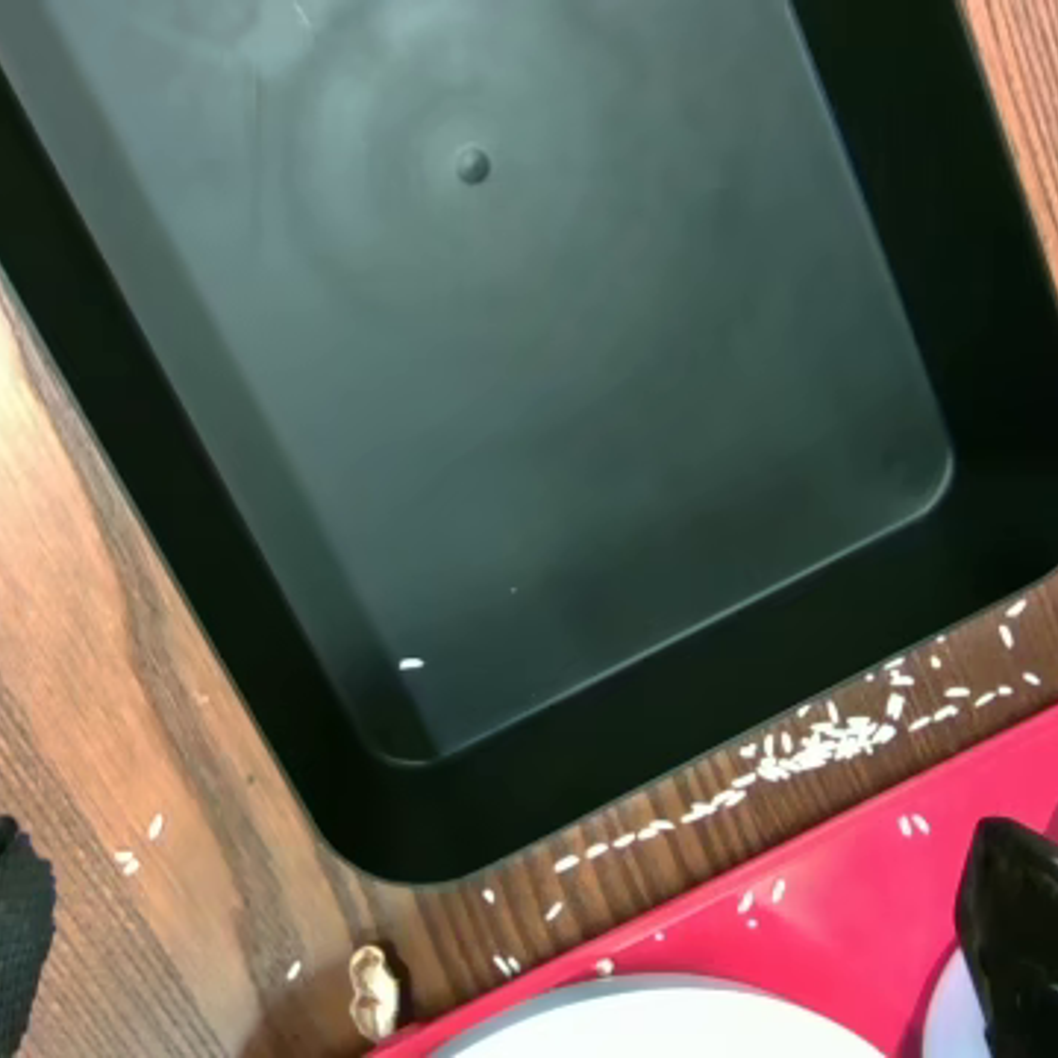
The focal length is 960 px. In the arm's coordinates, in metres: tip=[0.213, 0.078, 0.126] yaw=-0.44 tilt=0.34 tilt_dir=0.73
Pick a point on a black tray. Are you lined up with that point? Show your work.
Black tray: pixel (545, 310)
Spot straight below the gripper: (419, 591)
Gap right in the image ≈ 0.029 m
Gap up in the image ≈ 0.067 m
Image right, in the arm's axes = (cos(yaw), sin(yaw)) = (cos(-0.44), sin(-0.44)) = (0.905, -0.426)
Image up, in the arm's axes = (-sin(yaw), cos(yaw)) = (0.426, 0.905)
Move = gap right · image right + gap up · image up = 0.029 · (0.905, -0.426) + 0.067 · (0.426, 0.905) = (0.055, 0.048) m
Goal = tip + move = (0.213, 0.078) + (0.055, 0.048) = (0.268, 0.126) m
Distance to move = √(0.055² + 0.048²) = 0.073 m
Lined up (within 0.02 m)? 0.073 ≥ 0.02, so no
